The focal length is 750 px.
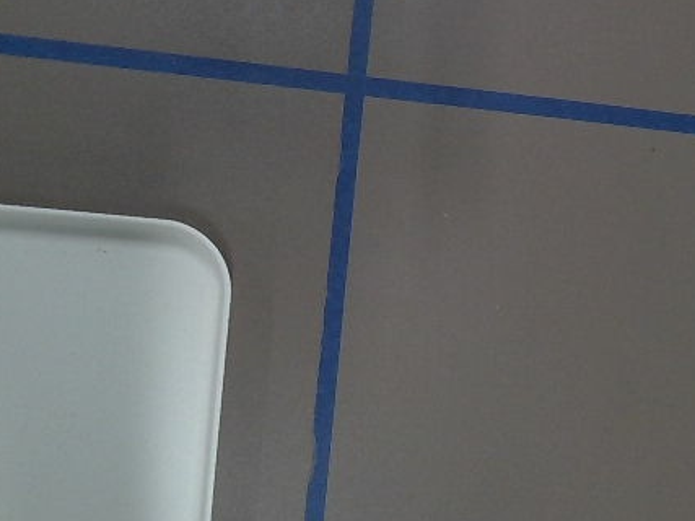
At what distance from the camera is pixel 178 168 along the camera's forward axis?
381mm

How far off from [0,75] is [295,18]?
0.15 m

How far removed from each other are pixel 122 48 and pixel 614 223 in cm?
27.3

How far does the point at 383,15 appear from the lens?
396 mm

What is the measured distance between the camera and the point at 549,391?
1.323 ft

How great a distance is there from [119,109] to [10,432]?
0.17m

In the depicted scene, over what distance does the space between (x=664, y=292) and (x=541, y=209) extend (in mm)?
83

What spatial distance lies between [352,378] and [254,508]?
0.08 m

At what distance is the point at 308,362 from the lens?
1.271 feet

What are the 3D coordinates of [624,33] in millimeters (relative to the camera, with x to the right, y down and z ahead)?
(148, -122, 412)

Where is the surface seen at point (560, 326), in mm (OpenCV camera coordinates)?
(114, 35, 405)

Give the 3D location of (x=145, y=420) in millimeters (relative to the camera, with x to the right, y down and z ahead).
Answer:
(-102, 81, 374)

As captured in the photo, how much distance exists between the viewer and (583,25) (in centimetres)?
40.9

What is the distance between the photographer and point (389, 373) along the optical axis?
39.3cm

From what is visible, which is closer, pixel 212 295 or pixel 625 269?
pixel 212 295

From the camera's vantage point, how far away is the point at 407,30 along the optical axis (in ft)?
1.30

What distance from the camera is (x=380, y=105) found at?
395mm

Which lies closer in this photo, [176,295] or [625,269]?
[176,295]

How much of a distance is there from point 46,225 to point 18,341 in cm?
5.9

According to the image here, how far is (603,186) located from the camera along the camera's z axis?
0.41 m

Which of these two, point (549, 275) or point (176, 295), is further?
point (549, 275)
